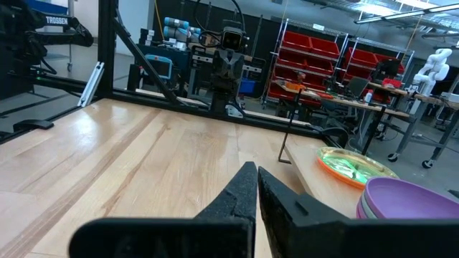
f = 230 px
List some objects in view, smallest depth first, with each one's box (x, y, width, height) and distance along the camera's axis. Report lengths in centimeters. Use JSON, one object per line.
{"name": "purple plate", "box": [364, 178, 95, 41], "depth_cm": 30.4}
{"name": "silver metal bracket", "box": [77, 62, 28, 45], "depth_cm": 65.2}
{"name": "black metal rod", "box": [113, 19, 68, 85], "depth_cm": 65.4}
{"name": "white bottle", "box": [364, 90, 9, 15], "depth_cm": 329.4}
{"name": "red storage bin", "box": [303, 74, 23, 17], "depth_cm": 381.5}
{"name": "red storage bin", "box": [273, 67, 25, 15], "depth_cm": 388.8}
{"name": "black monitor", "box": [374, 59, 27, 21], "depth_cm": 399.9}
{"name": "red storage bin", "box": [304, 58, 29, 17], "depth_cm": 404.7}
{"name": "red storage bin", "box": [277, 51, 28, 18], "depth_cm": 405.8}
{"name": "red storage bin", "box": [311, 37, 28, 22], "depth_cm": 406.5}
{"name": "red storage bin", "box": [282, 32, 30, 20], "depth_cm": 406.7}
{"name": "red storage bin", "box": [346, 47, 33, 21], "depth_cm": 417.6}
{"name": "red storage bin", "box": [340, 67, 31, 14], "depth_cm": 422.1}
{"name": "metal shelving rack", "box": [338, 37, 77, 45], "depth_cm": 423.0}

